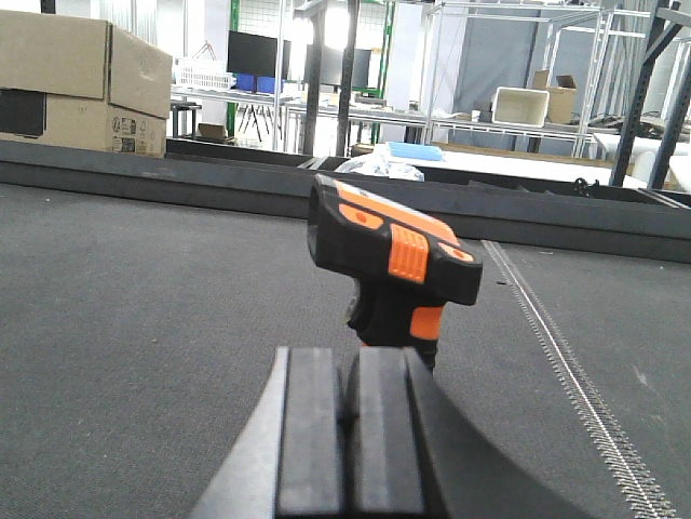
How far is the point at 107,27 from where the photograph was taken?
0.897 metres

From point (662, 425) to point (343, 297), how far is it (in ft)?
1.062

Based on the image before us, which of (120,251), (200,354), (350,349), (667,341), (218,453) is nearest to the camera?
(218,453)

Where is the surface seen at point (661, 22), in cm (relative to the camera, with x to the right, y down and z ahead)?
(102.1, -71.7, 174.0)

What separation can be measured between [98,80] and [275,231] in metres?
0.407

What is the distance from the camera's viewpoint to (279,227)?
2.826ft

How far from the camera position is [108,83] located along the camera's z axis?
0.913 meters

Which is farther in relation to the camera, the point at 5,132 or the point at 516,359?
the point at 5,132

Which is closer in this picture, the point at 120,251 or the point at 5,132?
the point at 120,251

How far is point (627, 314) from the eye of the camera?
2.112 feet

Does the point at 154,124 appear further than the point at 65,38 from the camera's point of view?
Yes

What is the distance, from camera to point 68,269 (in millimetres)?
616

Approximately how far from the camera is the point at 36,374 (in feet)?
1.359

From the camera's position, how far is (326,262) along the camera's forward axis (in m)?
0.264

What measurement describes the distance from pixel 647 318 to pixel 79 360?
60.8 cm

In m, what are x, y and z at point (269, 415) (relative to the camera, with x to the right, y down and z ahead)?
(-0.013, 0.030, 0.092)

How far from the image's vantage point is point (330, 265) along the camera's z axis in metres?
0.264

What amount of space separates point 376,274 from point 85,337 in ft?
1.071

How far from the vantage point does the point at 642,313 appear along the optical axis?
652mm

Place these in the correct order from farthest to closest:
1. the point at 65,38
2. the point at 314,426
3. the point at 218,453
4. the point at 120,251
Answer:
the point at 65,38 → the point at 120,251 → the point at 218,453 → the point at 314,426

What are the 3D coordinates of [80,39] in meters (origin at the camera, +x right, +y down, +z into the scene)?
(-0.440, -0.339, 0.893)

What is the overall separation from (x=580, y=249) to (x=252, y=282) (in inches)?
22.25

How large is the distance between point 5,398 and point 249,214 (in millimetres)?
561
